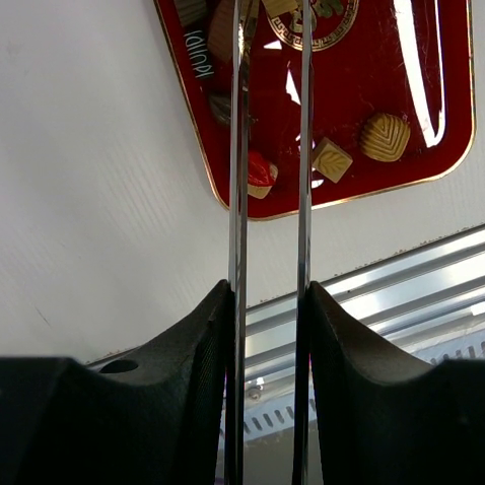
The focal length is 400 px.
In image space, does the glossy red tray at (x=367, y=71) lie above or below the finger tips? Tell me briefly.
In the photo, the glossy red tray at (x=367, y=71) is above the finger tips.
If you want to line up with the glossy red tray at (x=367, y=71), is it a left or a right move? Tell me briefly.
From what I can see, right.
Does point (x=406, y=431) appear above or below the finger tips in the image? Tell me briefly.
In the image, point (x=406, y=431) is below the finger tips.
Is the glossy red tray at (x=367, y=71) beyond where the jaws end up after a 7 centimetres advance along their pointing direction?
yes
